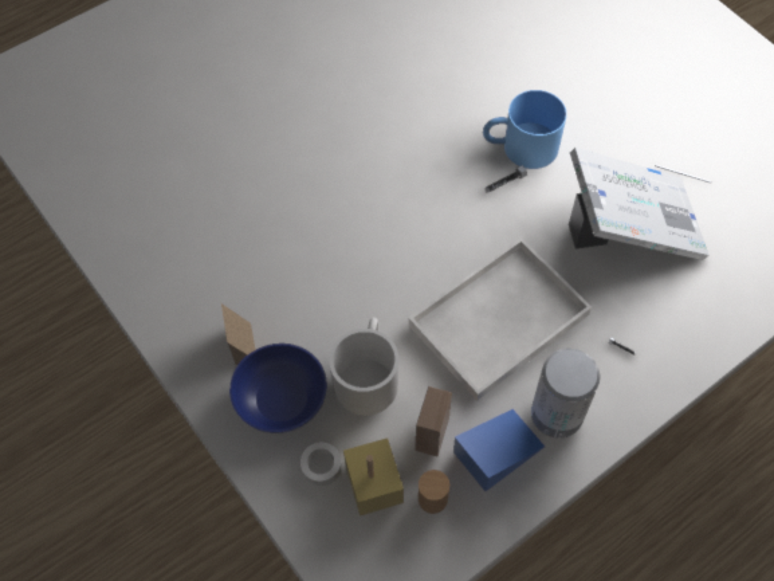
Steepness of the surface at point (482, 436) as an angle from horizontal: 29 deg
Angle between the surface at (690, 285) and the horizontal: 0 deg
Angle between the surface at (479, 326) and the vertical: 90 deg
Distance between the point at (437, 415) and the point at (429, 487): 3 inches
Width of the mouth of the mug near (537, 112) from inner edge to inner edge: 3 inches
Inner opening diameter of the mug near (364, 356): 3 inches
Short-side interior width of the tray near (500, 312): 5 inches
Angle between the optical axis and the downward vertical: 30 deg
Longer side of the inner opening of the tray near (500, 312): 7 inches
